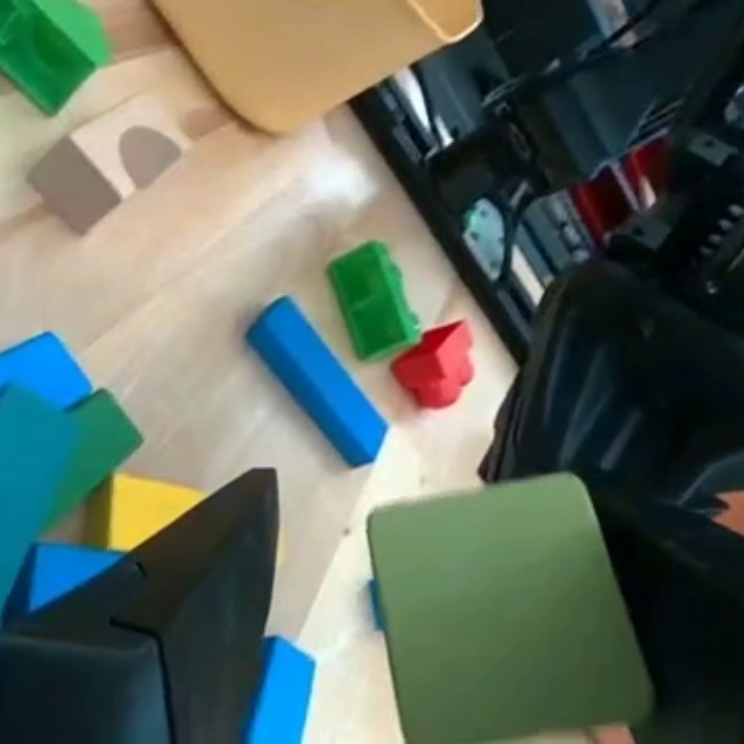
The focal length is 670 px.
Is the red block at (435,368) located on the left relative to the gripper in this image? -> no
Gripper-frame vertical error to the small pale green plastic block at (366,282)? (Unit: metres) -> down 0.030 m
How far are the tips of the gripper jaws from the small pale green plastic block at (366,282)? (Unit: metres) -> 0.287 m
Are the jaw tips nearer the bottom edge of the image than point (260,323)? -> yes
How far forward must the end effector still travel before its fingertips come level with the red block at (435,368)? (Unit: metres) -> 0.281 m
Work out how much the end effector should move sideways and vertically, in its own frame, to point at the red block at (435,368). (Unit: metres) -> right 0.042 m, down 0.082 m
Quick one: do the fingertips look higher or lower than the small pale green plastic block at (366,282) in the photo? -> lower
